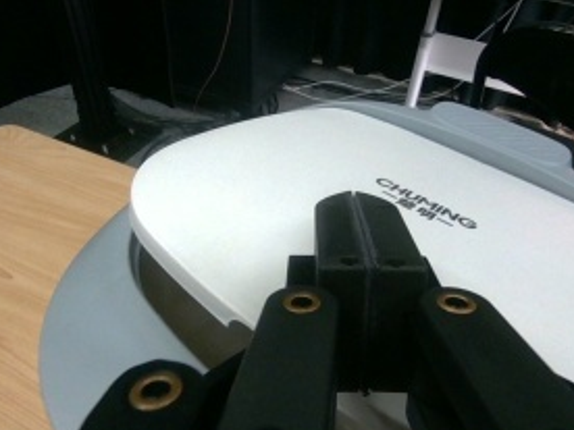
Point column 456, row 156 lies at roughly 183 millimeters from the camera.
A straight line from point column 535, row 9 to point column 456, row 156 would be 1757 millimeters long.
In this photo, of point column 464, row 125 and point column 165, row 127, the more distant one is point column 165, row 127.
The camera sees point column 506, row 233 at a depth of 143 millimeters.
